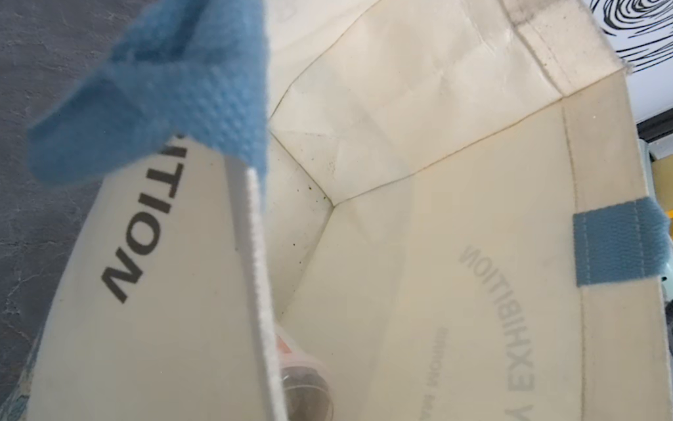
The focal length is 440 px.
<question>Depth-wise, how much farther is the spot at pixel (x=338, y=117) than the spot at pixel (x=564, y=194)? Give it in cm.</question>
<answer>6.4 centimetres</answer>
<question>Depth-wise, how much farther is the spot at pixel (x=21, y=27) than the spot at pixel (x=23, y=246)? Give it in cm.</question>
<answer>4.3 centimetres</answer>
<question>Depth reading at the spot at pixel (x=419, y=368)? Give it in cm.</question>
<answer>24.1 centimetres</answer>
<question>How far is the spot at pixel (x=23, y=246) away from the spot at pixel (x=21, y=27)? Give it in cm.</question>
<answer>13.6 centimetres</answer>
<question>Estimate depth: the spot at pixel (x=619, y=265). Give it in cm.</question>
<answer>21.6 centimetres</answer>
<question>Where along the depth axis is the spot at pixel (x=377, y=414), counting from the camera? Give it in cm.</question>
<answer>23.1 centimetres</answer>
